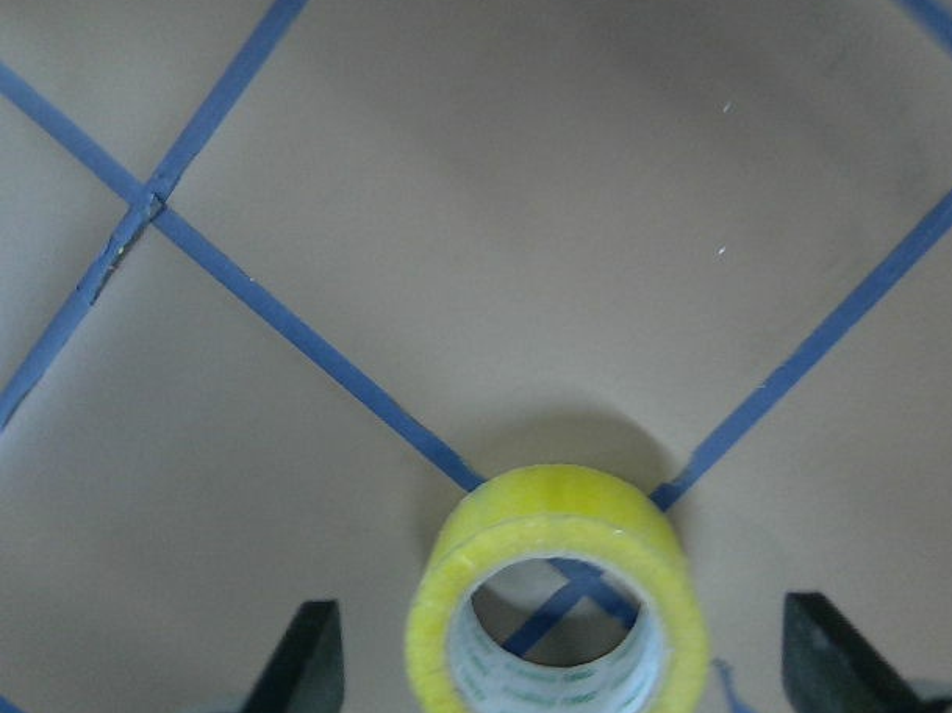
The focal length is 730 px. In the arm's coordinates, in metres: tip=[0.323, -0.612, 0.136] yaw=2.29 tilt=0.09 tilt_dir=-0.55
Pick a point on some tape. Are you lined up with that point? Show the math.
Tape: pixel (547, 512)
Spot straight below the gripper: (563, 442)
Gap right in the image ≈ -0.005 m
Gap up in the image ≈ -0.014 m
Image right, in the arm's axes = (cos(yaw), sin(yaw)) = (cos(2.29), sin(2.29)) = (-0.659, 0.752)
Image up, in the arm's axes = (-sin(yaw), cos(yaw)) = (-0.752, -0.659)
Move = gap right × image right + gap up × image up = -0.005 × (-0.659, 0.752) + (-0.014) × (-0.752, -0.659) = (0.014, 0.005) m
Target = tip + move = (0.323, -0.612) + (0.014, 0.005) = (0.337, -0.607) m
Length of the move = √(0.014² + 0.005²) = 0.015 m
Lined up (within 0.02 m)? 0.015 < 0.02, so yes
